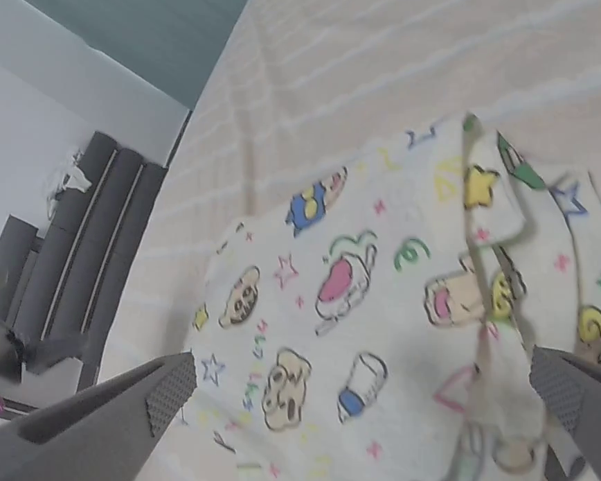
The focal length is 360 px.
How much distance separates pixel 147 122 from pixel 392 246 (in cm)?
231.1

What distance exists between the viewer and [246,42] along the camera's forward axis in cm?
71.9

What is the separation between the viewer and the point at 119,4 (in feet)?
5.242

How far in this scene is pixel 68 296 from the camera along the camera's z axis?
67.37 inches

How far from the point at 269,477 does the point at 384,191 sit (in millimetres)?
194

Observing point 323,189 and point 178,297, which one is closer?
point 323,189

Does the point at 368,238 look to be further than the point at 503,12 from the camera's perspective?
No

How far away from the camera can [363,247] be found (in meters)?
0.195

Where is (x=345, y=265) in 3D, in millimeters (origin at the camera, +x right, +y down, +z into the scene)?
(25, 14, 207)

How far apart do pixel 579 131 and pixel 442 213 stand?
0.103 metres

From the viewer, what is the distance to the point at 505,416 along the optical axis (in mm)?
126

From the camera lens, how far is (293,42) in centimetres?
51.7

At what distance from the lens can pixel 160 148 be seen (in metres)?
2.184

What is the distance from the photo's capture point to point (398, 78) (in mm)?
291

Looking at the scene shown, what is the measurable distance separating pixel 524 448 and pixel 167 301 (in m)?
0.446

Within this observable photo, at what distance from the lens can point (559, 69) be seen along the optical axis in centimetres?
17.5

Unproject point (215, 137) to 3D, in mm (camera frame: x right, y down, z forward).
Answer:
(-148, -171, 594)

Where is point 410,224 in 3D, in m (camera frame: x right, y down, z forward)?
(0.053, -0.007, 0.168)

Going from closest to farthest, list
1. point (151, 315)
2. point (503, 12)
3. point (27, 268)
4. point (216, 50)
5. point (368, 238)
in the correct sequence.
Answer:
point (368, 238), point (503, 12), point (151, 315), point (27, 268), point (216, 50)

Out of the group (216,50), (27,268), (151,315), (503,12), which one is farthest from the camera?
(216,50)

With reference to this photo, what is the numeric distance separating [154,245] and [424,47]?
53.4cm

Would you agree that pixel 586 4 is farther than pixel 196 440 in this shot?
No

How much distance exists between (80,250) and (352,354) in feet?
6.535
